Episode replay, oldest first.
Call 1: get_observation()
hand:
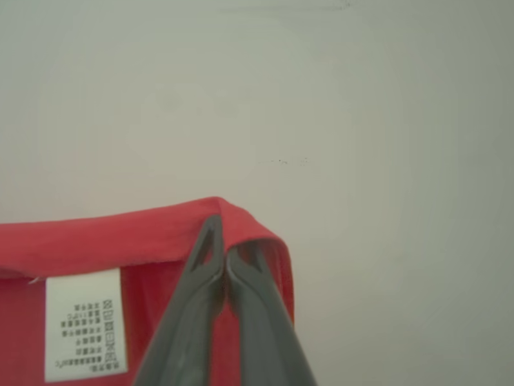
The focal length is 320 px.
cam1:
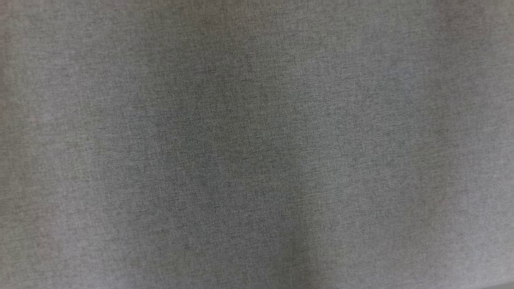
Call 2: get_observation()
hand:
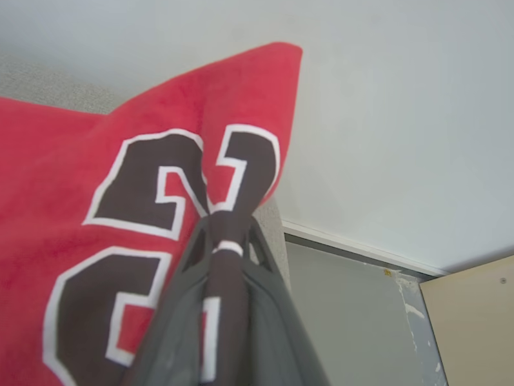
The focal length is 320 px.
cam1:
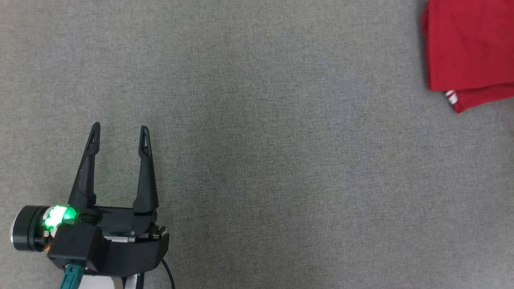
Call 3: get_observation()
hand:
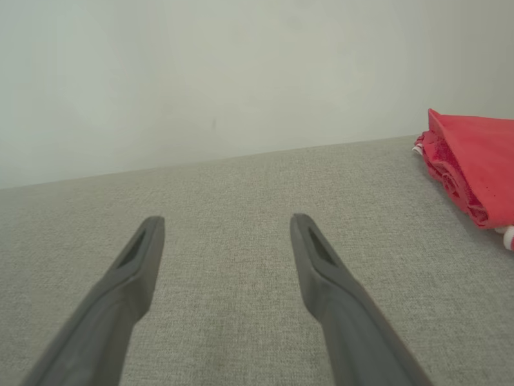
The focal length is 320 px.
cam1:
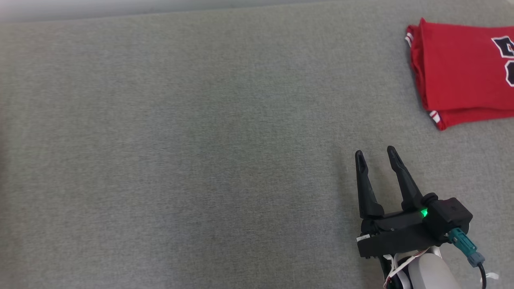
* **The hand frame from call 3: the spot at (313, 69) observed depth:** 475 millimetres.
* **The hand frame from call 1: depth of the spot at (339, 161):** 182 millimetres.
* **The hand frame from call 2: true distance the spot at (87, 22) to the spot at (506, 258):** 897 millimetres.
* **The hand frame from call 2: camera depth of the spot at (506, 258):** 720 millimetres.
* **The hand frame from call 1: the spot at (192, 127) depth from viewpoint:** 187 millimetres.
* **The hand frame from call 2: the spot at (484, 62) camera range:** 358 millimetres.
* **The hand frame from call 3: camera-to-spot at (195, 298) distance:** 182 millimetres.
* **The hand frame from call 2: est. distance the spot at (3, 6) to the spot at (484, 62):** 494 millimetres.
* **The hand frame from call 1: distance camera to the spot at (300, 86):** 198 millimetres.
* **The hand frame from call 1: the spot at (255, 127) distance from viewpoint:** 189 millimetres.
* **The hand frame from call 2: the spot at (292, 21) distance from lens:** 317 millimetres.
